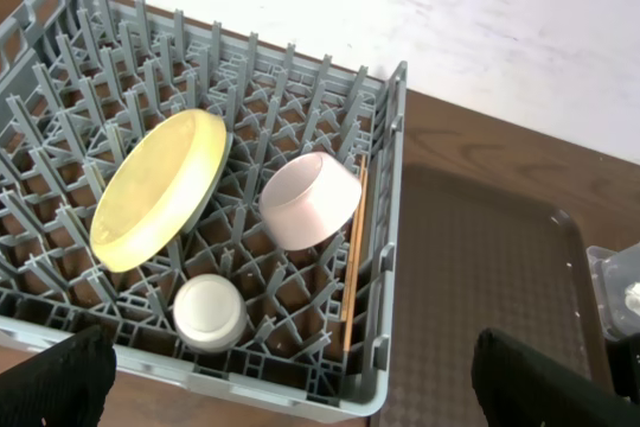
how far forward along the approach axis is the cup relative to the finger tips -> 18.6 centimeters
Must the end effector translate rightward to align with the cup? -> No
